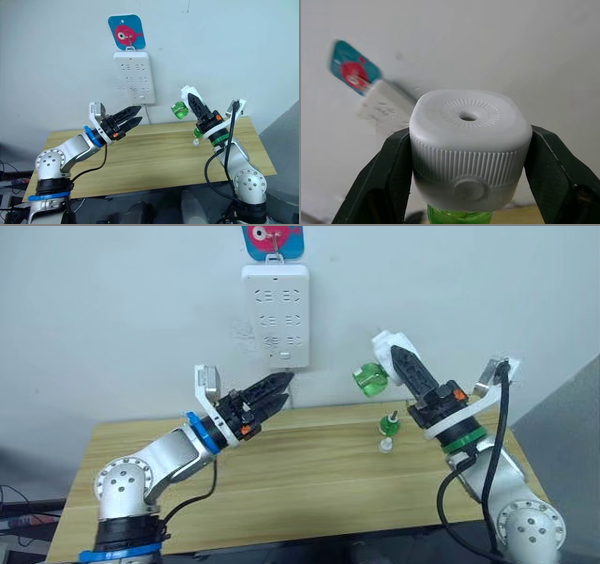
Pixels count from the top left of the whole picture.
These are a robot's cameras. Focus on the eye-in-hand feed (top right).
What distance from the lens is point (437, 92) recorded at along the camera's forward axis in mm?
107

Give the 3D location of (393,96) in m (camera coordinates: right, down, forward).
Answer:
(-0.074, -0.018, 0.236)

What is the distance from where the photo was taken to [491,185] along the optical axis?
0.076 metres

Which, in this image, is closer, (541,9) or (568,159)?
(568,159)

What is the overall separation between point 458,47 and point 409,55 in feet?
0.209

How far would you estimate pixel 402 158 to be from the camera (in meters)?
0.075

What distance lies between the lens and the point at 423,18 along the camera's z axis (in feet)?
0.629

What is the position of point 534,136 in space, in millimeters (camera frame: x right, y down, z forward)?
(38, 12, 84)

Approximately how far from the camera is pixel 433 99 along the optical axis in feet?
0.321

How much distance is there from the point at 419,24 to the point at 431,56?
3.8 centimetres

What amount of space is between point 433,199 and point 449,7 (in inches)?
6.70

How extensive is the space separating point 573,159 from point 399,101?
0.207 meters

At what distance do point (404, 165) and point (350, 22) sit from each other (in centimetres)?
21.5

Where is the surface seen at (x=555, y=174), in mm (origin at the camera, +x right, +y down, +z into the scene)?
(37, 22, 64)

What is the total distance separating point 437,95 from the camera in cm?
10.4

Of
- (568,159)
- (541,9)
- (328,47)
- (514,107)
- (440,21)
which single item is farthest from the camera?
(328,47)

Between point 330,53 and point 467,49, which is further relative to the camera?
point 330,53

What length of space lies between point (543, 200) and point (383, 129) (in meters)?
0.255

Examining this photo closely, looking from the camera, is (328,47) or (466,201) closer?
(466,201)

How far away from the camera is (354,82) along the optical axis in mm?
278

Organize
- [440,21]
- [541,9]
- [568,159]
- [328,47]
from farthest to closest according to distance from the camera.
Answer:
[328,47], [440,21], [541,9], [568,159]

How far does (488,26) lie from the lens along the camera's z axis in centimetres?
17.8

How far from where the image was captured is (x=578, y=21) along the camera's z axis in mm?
154
